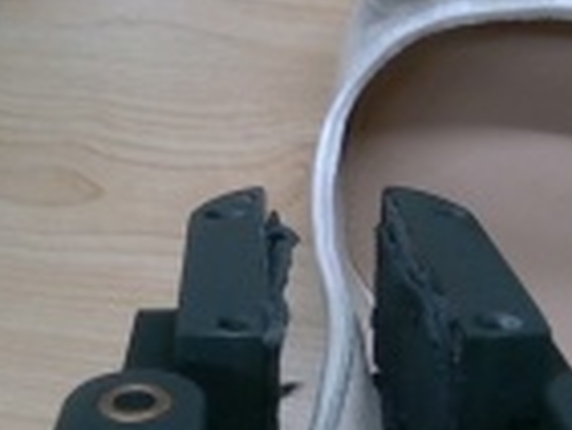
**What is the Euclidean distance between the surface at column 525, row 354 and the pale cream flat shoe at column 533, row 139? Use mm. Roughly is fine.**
118

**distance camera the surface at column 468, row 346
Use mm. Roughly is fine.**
77

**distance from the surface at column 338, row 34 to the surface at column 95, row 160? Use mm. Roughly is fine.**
66

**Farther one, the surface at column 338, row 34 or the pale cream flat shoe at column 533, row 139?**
surface at column 338, row 34

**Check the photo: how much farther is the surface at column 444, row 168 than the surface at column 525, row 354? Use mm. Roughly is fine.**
112

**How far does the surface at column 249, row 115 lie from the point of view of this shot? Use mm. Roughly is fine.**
209

